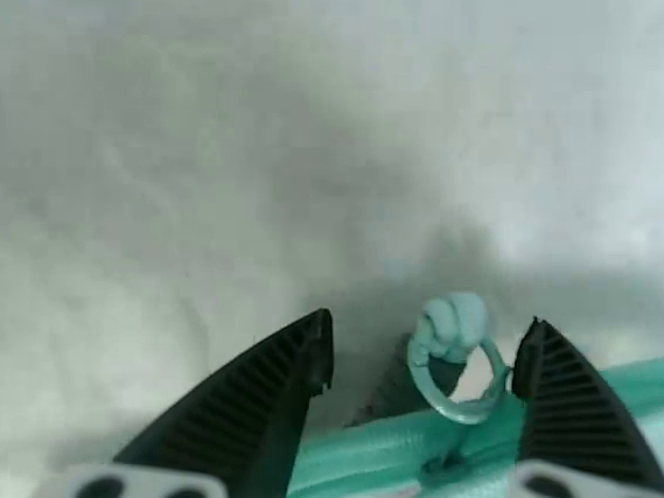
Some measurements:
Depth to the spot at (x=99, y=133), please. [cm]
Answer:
That's 11.8 centimeters.
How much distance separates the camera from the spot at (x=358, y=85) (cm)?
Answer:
The camera is 11.5 centimeters from the spot at (x=358, y=85).
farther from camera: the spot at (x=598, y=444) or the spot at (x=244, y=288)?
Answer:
The spot at (x=244, y=288) sits farther back.
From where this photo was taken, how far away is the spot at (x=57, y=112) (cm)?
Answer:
11.7 centimeters from the camera.
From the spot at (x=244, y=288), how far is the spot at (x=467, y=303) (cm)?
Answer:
I'd say 5.6 centimeters.
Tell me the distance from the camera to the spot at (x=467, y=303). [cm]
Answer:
About 13.0 centimeters from the camera.
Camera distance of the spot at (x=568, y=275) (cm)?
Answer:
Estimated at 13.1 centimeters.
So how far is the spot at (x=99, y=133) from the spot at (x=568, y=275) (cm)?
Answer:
About 11.6 centimeters.
